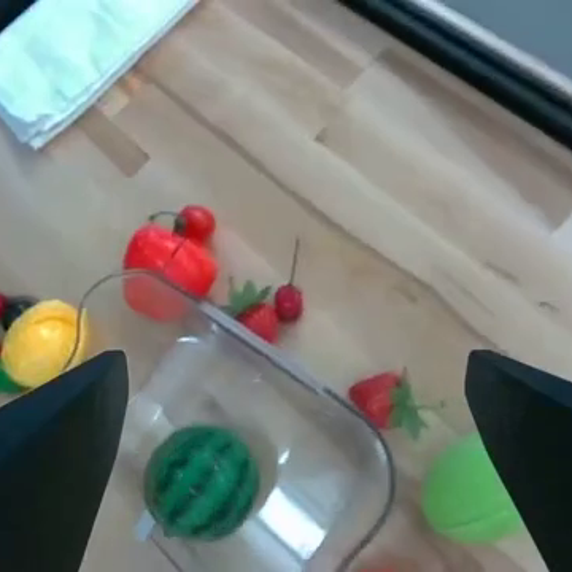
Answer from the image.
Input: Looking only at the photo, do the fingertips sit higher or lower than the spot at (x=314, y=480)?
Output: Higher.
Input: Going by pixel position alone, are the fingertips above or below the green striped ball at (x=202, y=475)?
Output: Above.
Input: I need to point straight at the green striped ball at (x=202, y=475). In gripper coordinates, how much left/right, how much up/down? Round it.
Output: Left: 4cm, then down: 13cm.
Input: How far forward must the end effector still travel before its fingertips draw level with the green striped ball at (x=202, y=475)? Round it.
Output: 12cm.
